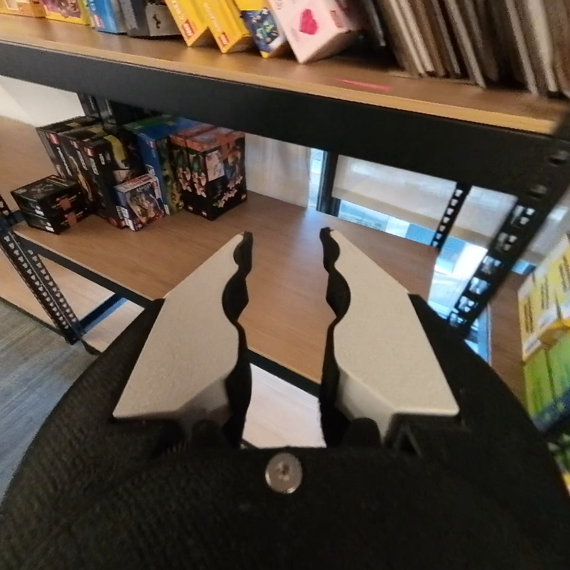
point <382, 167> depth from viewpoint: 984 mm.
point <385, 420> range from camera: 67 mm.
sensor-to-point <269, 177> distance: 1126 mm.
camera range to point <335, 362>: 76 mm.
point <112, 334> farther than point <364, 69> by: 1008 mm.
